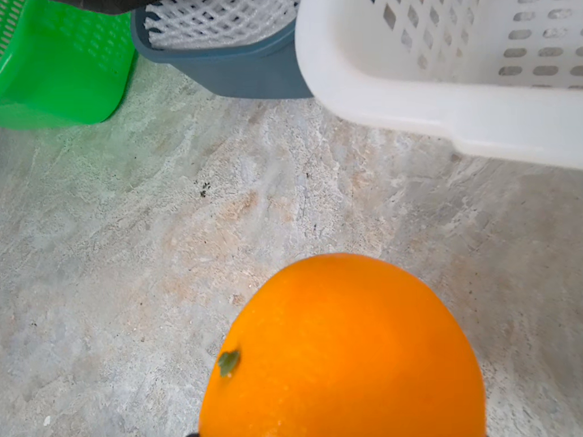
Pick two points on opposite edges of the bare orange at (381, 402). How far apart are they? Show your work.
True span ≈ 6.0 cm
Opposite edges: (202, 402), (485, 402)
Span in pixels = 485 - 202 = 283 px
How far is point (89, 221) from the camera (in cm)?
34.9
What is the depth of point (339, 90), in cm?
11.9
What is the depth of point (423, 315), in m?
0.081
